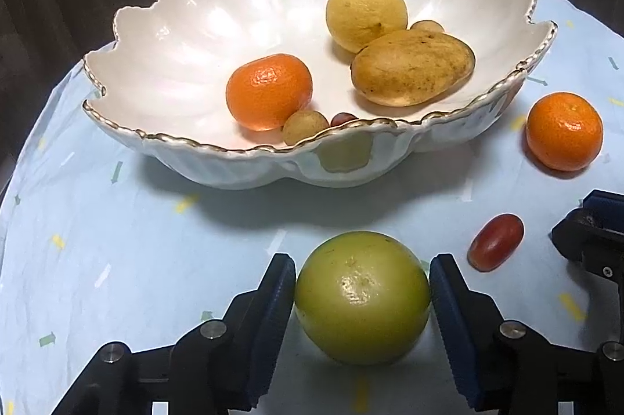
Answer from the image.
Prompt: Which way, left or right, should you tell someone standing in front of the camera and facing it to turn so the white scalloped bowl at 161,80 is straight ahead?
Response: right

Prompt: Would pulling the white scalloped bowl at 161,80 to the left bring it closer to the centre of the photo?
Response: no

